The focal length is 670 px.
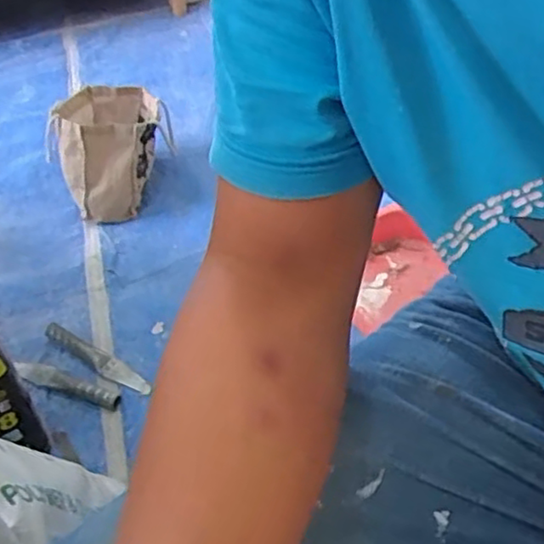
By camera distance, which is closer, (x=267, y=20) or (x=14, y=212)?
(x=267, y=20)

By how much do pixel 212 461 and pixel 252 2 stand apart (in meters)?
0.193

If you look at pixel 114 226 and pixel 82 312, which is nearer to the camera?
pixel 82 312

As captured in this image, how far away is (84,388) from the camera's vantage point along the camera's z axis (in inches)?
38.73

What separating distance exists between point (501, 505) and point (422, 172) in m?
0.188

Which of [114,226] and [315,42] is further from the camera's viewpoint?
[114,226]

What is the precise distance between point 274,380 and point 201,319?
0.166ft

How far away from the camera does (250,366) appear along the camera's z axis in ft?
0.982

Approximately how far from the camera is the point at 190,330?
0.325m

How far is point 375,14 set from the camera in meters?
0.250

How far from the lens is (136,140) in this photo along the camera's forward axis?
1.186 meters

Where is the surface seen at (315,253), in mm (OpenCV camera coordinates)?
(21, -9, 328)

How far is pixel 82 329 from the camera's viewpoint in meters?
1.067

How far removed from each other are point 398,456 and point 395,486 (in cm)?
1.6

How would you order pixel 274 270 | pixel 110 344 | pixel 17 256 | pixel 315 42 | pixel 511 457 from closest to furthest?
pixel 315 42, pixel 274 270, pixel 511 457, pixel 110 344, pixel 17 256

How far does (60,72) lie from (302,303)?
157.2 cm

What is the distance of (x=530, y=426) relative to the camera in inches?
14.30

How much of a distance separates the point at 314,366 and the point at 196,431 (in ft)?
0.216

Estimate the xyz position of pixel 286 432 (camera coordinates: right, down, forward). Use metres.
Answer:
(0.006, 0.069, 0.290)

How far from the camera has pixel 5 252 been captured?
121.1cm

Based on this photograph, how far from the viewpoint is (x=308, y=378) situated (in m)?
0.313

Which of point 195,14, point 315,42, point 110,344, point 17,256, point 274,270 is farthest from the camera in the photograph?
point 195,14

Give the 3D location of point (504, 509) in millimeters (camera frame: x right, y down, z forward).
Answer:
(122, 124, 355)
